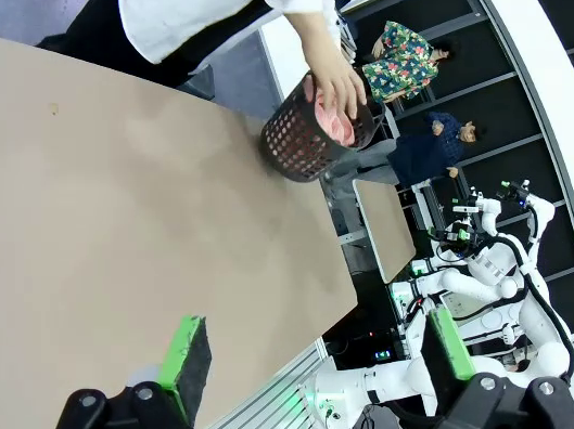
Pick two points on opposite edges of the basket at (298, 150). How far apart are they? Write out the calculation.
True span ~ 18.5 cm
Edges: (281, 106), (343, 155)
Apparent span = sqrt((343 - 281)**2 + (155 - 106)**2) = 79 px
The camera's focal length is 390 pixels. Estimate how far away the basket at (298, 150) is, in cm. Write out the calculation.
Distance from the camera = focal length * true span / apparent span = 390 * 18.5 / 79 = 91.3 cm
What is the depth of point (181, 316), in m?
0.56
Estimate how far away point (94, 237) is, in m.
0.46
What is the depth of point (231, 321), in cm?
66.9
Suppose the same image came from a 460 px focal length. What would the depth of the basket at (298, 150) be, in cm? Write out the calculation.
Distance from the camera = focal length * true span / apparent span = 460 * 18.5 / 79 = 107.7 cm
